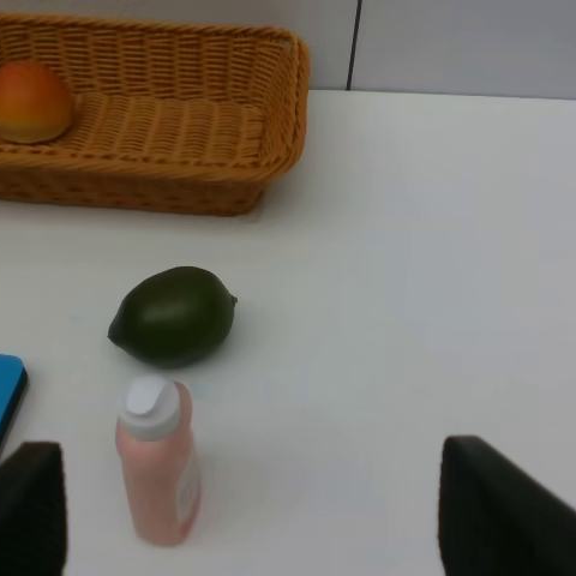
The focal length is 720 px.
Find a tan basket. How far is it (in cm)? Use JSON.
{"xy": [190, 120], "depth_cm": 60.3}
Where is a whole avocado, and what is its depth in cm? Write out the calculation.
Pixel: (174, 318)
Opposite edges: (151, 365), (199, 269)
Size in pixels = √((199 − 151)² + (365 − 269)²) = 107 px
Actual size ≈ 6.6 cm
Depth = focal length × actual size / size in pixels = 720 × 6.6 / 107 = 44.4 cm
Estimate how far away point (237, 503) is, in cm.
39.3
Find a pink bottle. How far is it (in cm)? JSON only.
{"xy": [155, 441], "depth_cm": 30.8}
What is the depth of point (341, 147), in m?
0.58
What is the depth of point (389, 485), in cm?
39.9
